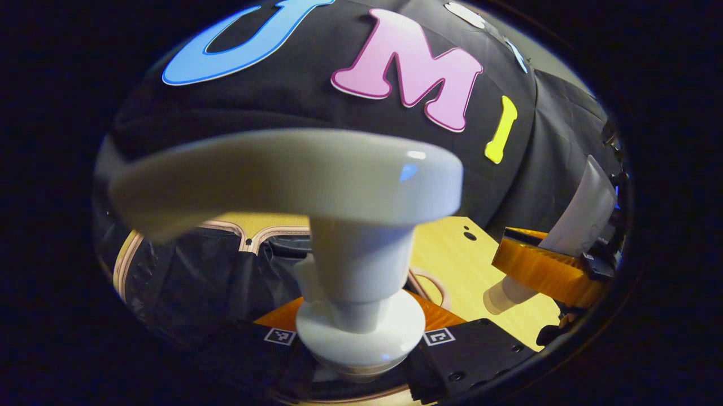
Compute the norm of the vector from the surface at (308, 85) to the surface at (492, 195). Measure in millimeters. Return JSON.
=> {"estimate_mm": 827}
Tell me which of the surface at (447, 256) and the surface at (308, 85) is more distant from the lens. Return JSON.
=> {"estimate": "surface at (447, 256)"}
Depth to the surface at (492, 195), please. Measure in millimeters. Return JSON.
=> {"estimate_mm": 681}
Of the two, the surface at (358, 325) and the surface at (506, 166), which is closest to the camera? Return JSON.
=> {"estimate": "surface at (358, 325)"}
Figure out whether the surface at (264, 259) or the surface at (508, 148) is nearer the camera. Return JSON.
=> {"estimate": "surface at (264, 259)"}
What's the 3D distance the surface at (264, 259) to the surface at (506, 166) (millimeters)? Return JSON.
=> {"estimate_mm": 890}
